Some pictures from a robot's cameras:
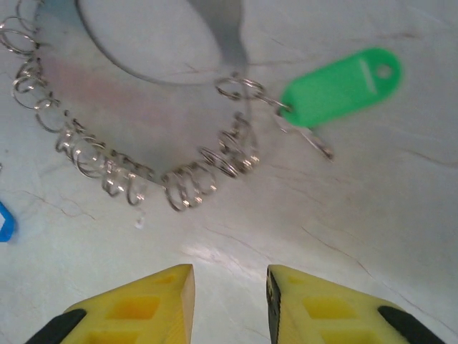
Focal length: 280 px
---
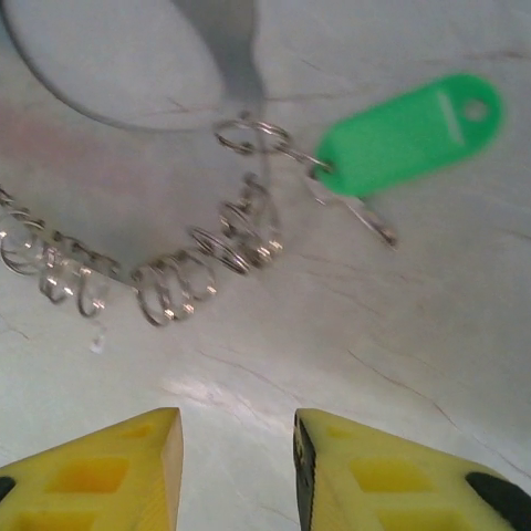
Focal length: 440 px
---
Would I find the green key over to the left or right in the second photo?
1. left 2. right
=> 2. right
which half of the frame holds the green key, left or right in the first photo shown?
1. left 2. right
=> 2. right
